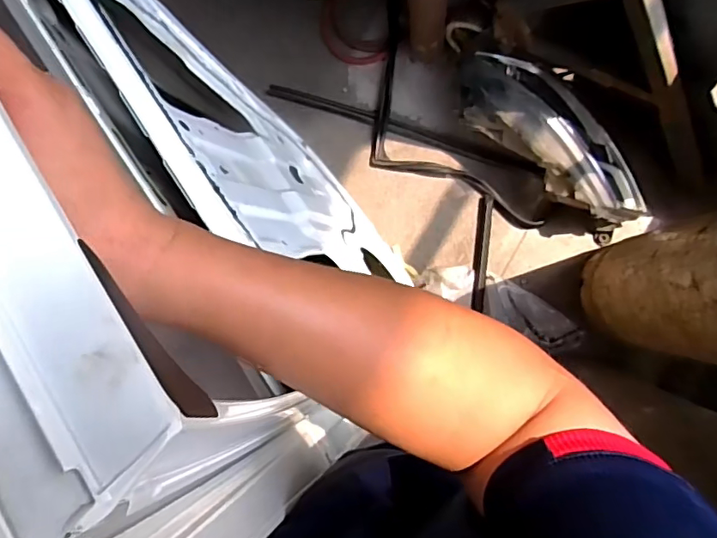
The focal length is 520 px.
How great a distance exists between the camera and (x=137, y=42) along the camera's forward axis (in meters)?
0.952

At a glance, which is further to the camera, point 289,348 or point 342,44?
point 342,44

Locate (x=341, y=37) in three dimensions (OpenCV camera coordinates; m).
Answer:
(-0.049, -0.664, 1.442)

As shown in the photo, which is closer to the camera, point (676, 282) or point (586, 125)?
point (676, 282)

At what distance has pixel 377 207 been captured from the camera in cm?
140.3

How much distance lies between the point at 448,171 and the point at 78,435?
1332 mm

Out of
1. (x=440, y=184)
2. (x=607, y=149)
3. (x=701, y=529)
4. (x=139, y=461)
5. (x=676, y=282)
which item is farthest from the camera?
(x=440, y=184)

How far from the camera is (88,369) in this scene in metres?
0.120

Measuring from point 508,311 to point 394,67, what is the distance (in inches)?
27.86

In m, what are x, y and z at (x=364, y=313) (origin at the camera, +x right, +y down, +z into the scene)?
(0.003, 0.023, 0.274)

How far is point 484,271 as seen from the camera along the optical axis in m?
1.351

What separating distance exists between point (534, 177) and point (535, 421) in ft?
3.716

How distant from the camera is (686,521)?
21.8 centimetres

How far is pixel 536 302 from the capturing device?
1.324 metres

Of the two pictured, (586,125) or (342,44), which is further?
(342,44)

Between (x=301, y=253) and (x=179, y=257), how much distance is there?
0.553 meters

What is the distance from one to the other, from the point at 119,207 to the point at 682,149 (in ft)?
3.988

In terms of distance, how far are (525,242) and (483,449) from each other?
114.5 centimetres

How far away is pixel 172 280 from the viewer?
238 mm

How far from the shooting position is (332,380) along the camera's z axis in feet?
0.890

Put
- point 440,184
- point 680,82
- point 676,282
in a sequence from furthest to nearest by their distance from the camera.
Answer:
point 440,184 > point 680,82 > point 676,282

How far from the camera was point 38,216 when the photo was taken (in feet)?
0.419

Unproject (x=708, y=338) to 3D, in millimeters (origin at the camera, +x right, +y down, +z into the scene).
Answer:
(503, 98, 746)
